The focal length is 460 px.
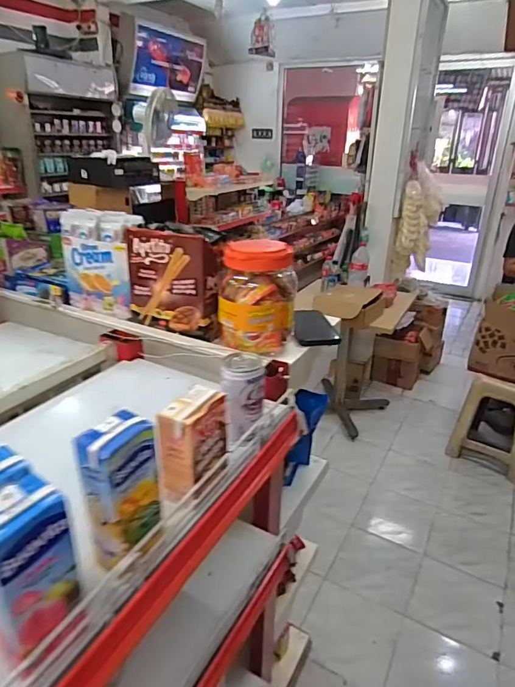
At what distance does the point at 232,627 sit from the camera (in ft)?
1.980

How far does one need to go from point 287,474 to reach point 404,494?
1473 millimetres

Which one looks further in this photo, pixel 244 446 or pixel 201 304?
pixel 201 304

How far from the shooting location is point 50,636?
1.030ft

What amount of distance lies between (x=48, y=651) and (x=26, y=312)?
0.795 m

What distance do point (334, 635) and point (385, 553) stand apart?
44.6cm

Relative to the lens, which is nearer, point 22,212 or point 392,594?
point 22,212

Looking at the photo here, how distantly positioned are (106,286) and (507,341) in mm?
1960

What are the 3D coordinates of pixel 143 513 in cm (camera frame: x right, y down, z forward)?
(-9.6, 14.3, 38.6)

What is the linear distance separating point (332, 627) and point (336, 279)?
65.33 inches

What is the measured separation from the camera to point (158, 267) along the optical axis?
2.613 feet

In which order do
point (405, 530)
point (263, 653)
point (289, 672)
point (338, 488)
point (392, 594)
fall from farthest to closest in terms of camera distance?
1. point (338, 488)
2. point (405, 530)
3. point (392, 594)
4. point (289, 672)
5. point (263, 653)

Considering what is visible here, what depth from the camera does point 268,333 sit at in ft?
2.506

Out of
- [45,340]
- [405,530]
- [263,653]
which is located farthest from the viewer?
[405,530]

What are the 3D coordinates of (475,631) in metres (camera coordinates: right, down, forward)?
(0.754, 0.998, 1.580)

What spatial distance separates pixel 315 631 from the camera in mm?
1602

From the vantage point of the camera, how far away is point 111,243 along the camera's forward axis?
850mm

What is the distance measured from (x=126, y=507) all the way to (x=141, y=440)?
0.184 ft

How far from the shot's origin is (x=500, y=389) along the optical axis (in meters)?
2.270

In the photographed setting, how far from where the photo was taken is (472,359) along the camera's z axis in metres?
2.419

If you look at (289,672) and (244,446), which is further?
(289,672)

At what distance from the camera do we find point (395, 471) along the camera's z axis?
2.405m

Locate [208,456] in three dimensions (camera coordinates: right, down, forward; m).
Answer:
(-0.050, 0.115, 0.463)
